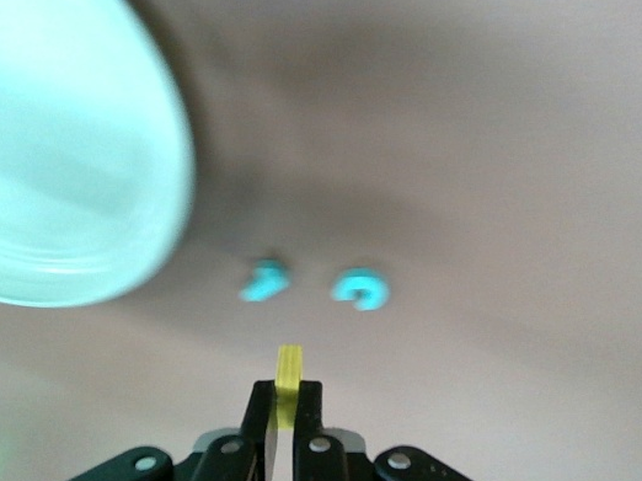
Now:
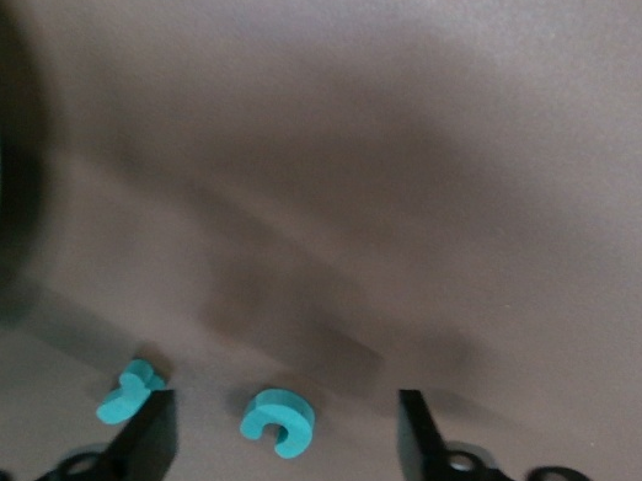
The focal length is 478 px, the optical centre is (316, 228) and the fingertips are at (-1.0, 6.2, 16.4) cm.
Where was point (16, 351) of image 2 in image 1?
[195, 258]
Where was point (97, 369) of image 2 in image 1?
[245, 263]
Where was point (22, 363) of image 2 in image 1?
[199, 266]
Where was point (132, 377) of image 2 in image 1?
[264, 270]
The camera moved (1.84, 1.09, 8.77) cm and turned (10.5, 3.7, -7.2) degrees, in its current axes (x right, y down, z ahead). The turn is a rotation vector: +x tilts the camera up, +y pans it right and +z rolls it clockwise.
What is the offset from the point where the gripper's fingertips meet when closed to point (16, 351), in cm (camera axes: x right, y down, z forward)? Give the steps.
Match in image 1: (195, 258)
Lens distortion: small
Corrected for the turn = (195, 258) rotated by (-10.5, -3.7, 7.2) degrees = (149, 331)
Disparity in x = 149 - 16 = 133 px
Pixels from centre = 149 - 316 = -167 px
Depth = (focal length · move right - pixels from centre · move ahead) / disparity = (478 · 1.84 - (-167) · 8.77) / 133 = (879.52 - (-1464.59)) / 133 = 2344.11 / 133 = 17.6 cm
Right of the camera ≈ -11.2 cm
Down from the camera ≈ 4.6 cm
Offset = (right, down, depth) - fingertips = (-11.2, 4.6, 17.6) - (-1.0, 6.2, 16.4) = (-10.2, -1.6, 1.2) cm
Would closing now pinch that exact spot? no
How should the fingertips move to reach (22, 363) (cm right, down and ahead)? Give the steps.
Match in image 1: (199, 266)
Lens distortion: small
Corrected for the turn = (199, 266) rotated by (-10.5, -3.7, 7.2) degrees = (152, 340)
Disparity in x = 152 - 22 = 130 px
Pixels from centre = 152 - 316 = -164 px
Depth = (focal length · move right - pixels from centre · move ahead) / disparity = (478 · 1.84 - (-164) · 8.77) / 130 = (879.52 - (-1438.28)) / 130 = 2317.8 / 130 = 17.8 cm
Right of the camera ≈ -11.1 cm
Down from the camera ≈ 5.1 cm
Offset = (right, down, depth) - fingertips = (-11.1, 5.1, 17.8) - (-1.0, 6.2, 16.4) = (-10.1, -1.1, 1.4) cm
Would closing now pinch that exact spot? no
